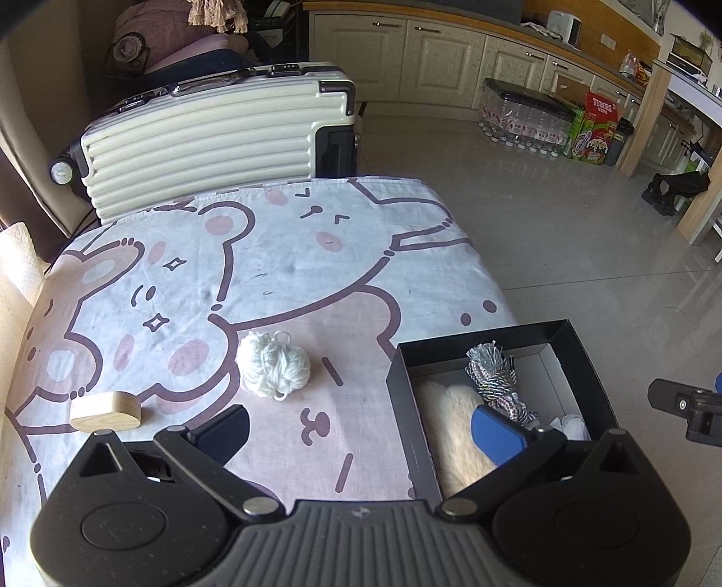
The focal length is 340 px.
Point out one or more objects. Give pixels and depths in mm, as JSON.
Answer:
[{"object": "small rounded wooden block", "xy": [106, 411], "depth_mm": 246}, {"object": "open black box", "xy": [582, 357], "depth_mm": 288}, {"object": "ribbed cream suitcase", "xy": [212, 136], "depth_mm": 421}, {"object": "cloth", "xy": [253, 271], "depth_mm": 405}]

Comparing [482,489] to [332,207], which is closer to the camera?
[482,489]

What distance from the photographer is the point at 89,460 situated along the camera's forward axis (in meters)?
0.065

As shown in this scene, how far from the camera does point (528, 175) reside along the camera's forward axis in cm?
100.1

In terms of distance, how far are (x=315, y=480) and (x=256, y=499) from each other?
0.229 meters

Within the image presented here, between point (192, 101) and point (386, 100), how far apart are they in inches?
41.13

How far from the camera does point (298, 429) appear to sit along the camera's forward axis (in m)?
0.295

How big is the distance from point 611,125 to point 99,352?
196.1cm

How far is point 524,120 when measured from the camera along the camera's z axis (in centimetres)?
103.1

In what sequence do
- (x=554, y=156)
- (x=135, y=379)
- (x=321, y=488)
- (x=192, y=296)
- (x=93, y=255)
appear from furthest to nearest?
1. (x=554, y=156)
2. (x=93, y=255)
3. (x=192, y=296)
4. (x=135, y=379)
5. (x=321, y=488)

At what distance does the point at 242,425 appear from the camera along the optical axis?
0.125 meters

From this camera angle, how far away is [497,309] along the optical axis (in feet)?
1.305

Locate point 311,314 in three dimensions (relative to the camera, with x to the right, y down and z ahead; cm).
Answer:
(-5.3, -1.5, 37.1)

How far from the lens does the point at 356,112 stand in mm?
1175

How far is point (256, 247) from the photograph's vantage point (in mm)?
432

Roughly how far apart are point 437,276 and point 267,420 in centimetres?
26.7

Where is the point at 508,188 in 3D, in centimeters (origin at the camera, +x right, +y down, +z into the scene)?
(46.8, -43.9, 91.6)

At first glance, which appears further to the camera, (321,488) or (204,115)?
(204,115)
